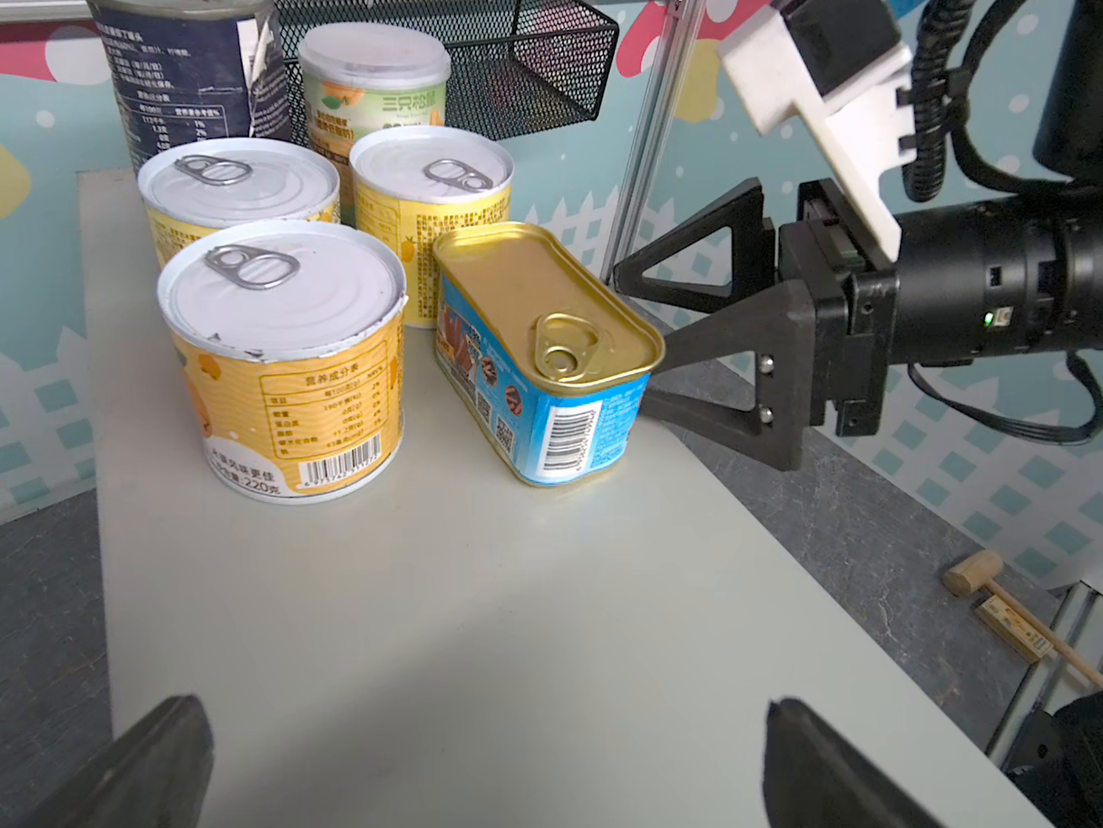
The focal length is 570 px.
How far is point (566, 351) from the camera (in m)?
0.190
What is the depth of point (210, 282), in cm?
17.7
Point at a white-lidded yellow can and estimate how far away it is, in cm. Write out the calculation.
Location: (232, 180)
Edge pixels: (147, 212), (331, 164)
Apparent size = sqrt((331 - 147)^2 + (212 - 164)^2) = 190 px
Physical size ≈ 7.6 cm
Depth = focal length * physical size / apparent size = 570 * 7.6 / 190 = 22.8 cm
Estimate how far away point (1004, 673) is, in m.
0.566
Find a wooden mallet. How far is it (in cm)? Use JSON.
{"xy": [973, 573], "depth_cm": 62.3}
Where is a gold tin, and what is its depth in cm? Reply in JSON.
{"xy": [547, 352], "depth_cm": 18.9}
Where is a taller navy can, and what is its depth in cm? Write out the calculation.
Location: (188, 25)
Edge pixels: (111, 71), (280, 38)
Apparent size = sqrt((280 - 111)^2 + (71 - 38)^2) = 172 px
Physical size ≈ 6.9 cm
Depth = focal length * physical size / apparent size = 570 * 6.9 / 172 = 22.9 cm
